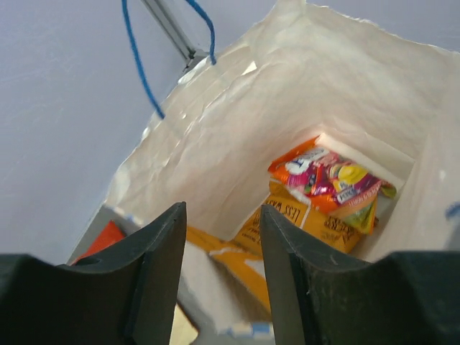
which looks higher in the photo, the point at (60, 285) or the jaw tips the jaw tips
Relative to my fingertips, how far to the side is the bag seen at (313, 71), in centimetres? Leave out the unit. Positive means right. 10.8
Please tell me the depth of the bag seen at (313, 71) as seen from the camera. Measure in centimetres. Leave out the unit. 34.1
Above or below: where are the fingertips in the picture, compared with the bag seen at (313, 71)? below
